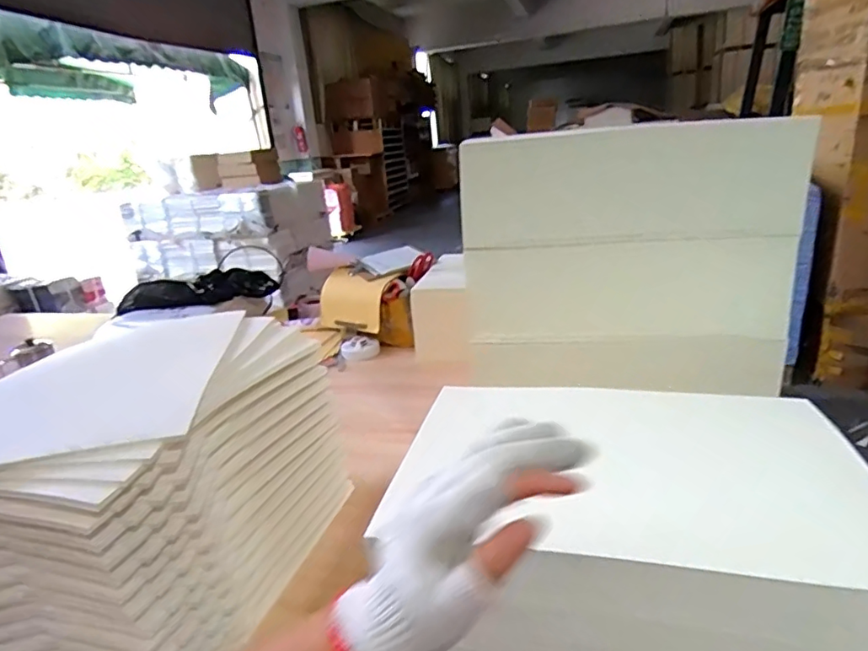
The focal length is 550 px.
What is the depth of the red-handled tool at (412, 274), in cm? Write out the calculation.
Edges: (384, 302), (432, 253)
True size across the line of sight ≈ 17.1 cm
Size in the image = √((432 - 384)² + (302 - 253)²) = 69 px
Distance = focal length × true size / size in the image = 550 × 17.1 / 69 = 136.3 cm
